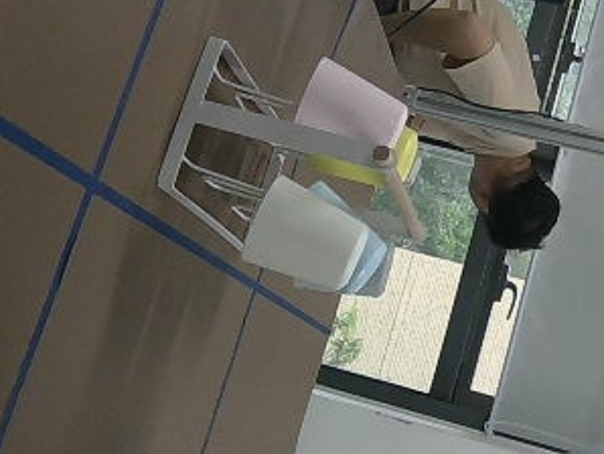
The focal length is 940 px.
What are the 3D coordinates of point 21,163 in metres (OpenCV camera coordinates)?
(-0.164, -0.038, 0.587)

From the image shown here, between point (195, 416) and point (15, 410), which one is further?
point (195, 416)

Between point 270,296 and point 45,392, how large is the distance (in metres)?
0.446

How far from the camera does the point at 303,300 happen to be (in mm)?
1230

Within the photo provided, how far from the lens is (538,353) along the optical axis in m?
2.567

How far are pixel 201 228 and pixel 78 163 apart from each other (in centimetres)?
22.8

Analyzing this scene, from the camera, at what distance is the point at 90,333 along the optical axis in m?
0.717

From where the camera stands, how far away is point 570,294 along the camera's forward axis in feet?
8.448

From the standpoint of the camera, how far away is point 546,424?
2522 millimetres

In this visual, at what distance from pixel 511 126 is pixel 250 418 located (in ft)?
1.976

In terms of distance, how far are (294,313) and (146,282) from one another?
0.439m

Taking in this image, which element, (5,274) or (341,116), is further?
(341,116)

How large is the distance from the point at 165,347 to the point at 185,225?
0.113m

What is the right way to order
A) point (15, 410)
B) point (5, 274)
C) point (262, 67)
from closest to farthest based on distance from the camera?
point (5, 274) < point (15, 410) < point (262, 67)

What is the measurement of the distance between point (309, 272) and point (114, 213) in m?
0.150

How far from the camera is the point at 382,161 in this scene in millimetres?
713

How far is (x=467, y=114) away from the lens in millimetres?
1430

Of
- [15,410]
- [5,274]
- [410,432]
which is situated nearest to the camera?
[5,274]

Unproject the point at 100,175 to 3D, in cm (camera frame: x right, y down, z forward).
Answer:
(-13.7, -3.6, 67.6)

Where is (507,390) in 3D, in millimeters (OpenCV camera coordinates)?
(569, 455, 2570)

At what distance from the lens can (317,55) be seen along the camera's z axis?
1.045 meters

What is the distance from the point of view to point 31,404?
0.666 m

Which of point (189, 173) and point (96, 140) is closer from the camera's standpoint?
point (96, 140)
